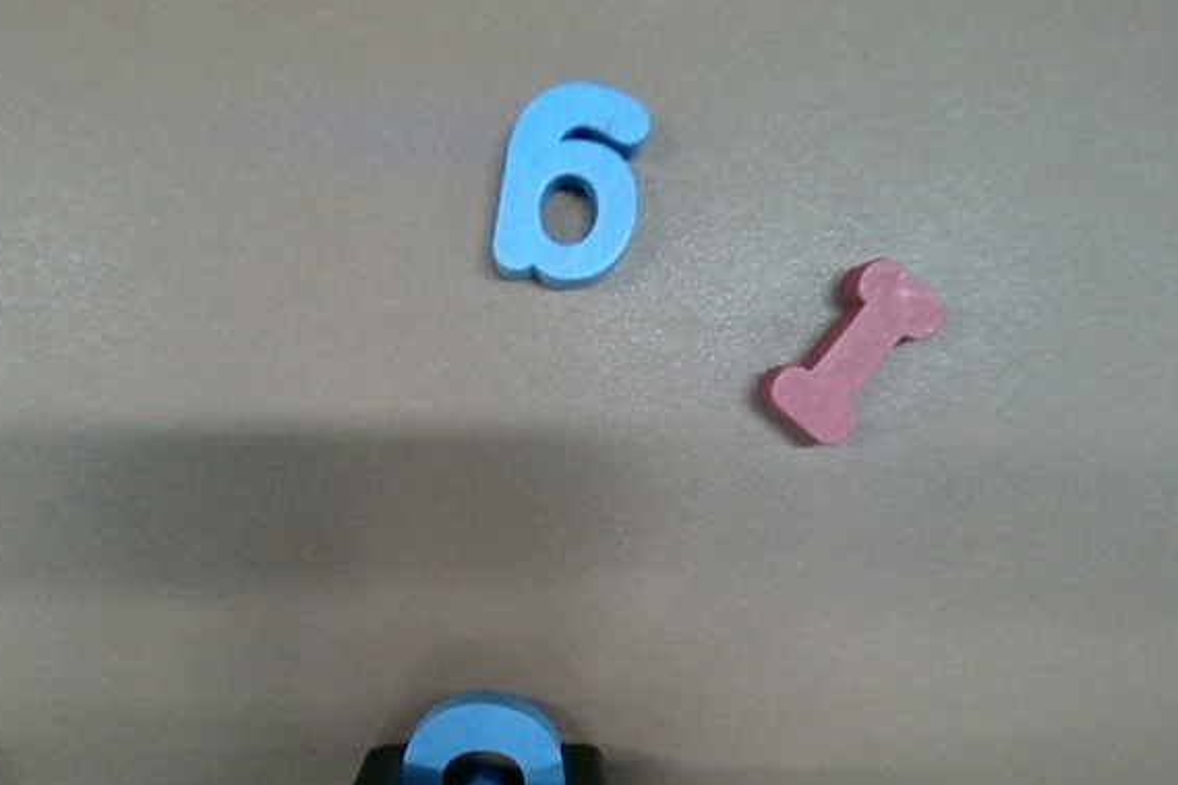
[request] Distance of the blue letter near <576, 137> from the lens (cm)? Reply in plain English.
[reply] The camera sees the blue letter near <576, 137> at a depth of 13.9 centimetres.
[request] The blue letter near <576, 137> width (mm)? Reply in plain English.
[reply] To fit around the blue letter near <576, 137>, the fingers should spread 22 millimetres.
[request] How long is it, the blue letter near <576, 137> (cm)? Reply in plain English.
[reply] The object referred to as the blue letter near <576, 137> is roughly 3.4 centimetres long.
